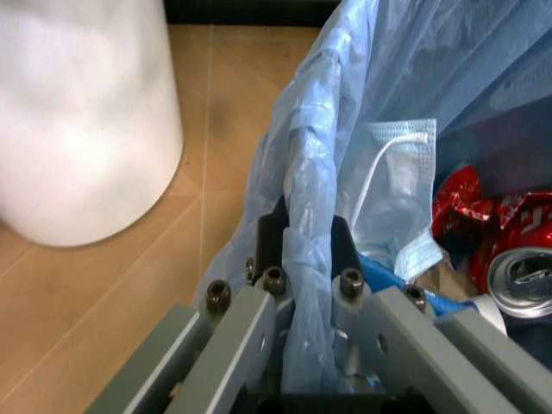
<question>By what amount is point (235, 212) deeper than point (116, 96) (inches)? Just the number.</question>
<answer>7.0</answer>
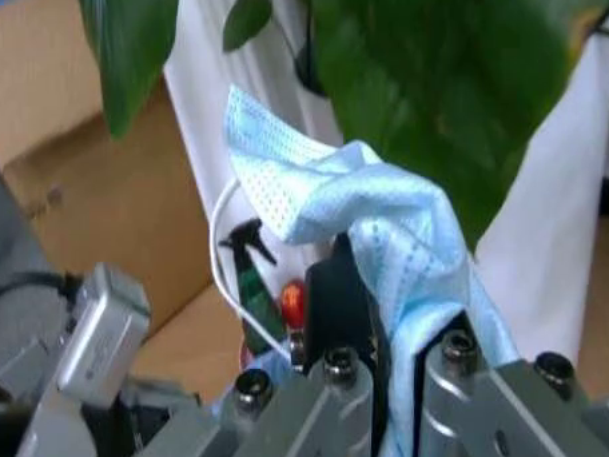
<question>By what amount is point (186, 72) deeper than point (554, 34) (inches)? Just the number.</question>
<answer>21.0</answer>
